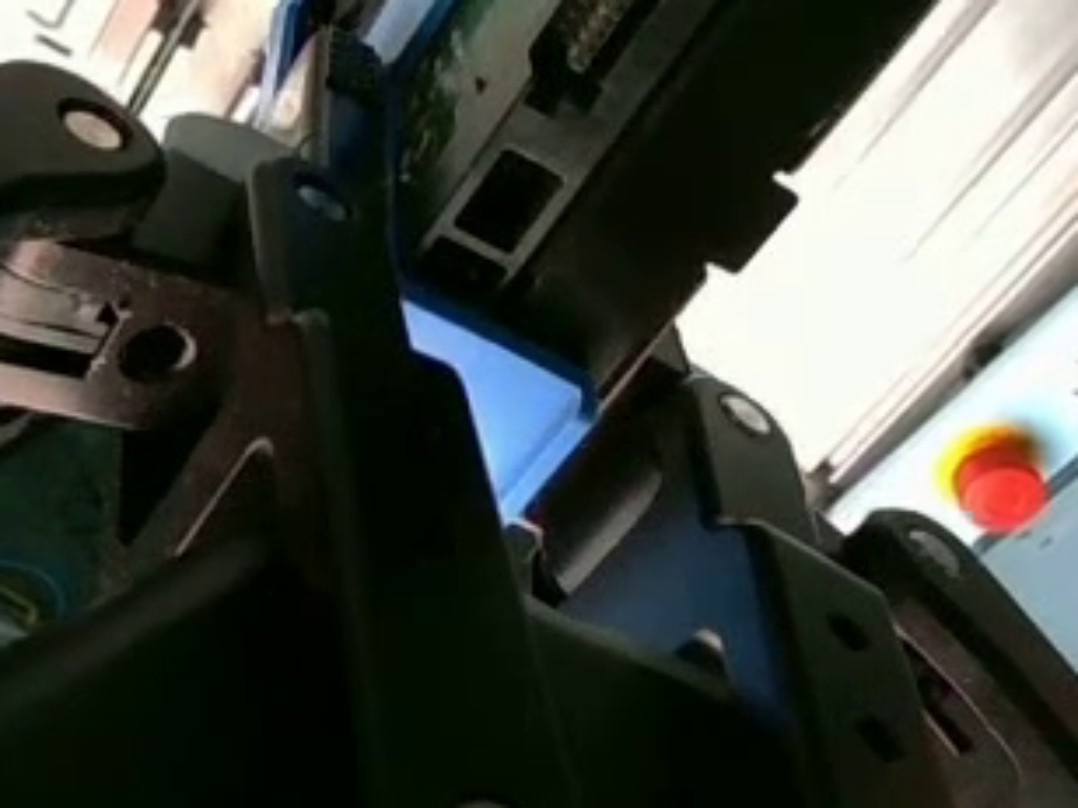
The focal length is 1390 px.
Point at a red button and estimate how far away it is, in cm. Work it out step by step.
Pixel: (999, 480)
Edge pixels: (979, 445), (1020, 526)
Apparent size = √((1020 - 979)² + (526 - 445)²) = 91 px
Physical size ≈ 3.2 cm
Depth = focal length · physical size / apparent size = 1390 · 3.2 / 91 = 48.9 cm
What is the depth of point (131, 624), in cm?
7.7
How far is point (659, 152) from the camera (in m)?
0.122
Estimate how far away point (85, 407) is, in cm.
11.8
